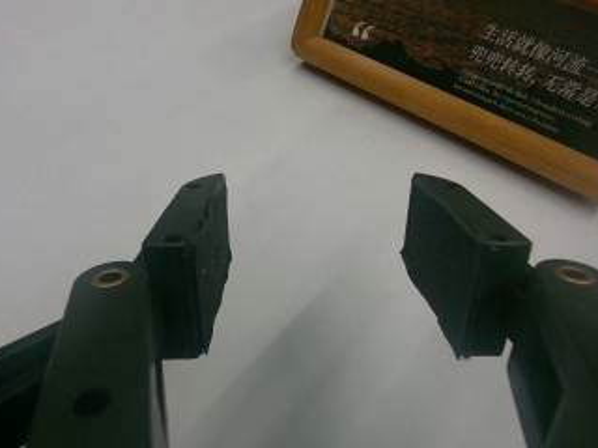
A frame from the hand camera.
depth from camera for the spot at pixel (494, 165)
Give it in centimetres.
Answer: Roughly 19.4 cm from the viewpoint.
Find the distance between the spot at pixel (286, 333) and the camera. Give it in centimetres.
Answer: Estimated at 13.4 cm.
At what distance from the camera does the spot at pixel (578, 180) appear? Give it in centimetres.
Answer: It's roughly 17.0 cm from the lens.
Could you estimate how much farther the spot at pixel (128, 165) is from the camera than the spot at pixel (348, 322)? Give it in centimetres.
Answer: The spot at pixel (128, 165) is 3.9 cm farther back.
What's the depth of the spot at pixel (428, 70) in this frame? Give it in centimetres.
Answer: I'd say 19.6 cm.
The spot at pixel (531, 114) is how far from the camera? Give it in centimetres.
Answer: 17.8 cm, roughly.
